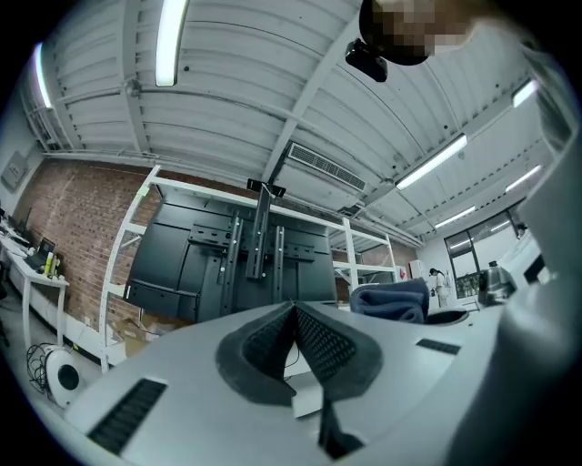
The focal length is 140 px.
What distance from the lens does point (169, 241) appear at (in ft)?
1.87

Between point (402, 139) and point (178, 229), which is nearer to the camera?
point (178, 229)

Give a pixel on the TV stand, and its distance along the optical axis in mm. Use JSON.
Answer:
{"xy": [258, 245], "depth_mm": 665}

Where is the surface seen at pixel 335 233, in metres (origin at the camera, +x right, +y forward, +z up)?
(0.500, 1.534, 0.004)

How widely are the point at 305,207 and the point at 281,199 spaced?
41.7cm

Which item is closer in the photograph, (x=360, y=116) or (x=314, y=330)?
(x=314, y=330)

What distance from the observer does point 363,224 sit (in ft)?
8.08

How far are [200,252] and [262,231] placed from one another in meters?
0.34

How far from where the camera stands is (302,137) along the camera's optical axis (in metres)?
1.51

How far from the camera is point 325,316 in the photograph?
0.266 ft

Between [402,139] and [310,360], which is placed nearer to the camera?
[310,360]

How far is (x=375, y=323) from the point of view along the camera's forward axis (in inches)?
2.50

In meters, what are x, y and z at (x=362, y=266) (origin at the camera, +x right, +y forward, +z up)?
(0.758, 1.356, -0.348)

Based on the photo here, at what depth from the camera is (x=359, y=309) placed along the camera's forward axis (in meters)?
0.11

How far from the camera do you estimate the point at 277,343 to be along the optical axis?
8.1 cm

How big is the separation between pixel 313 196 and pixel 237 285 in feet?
5.63

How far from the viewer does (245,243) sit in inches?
25.43

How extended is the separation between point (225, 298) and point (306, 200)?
1.85 metres
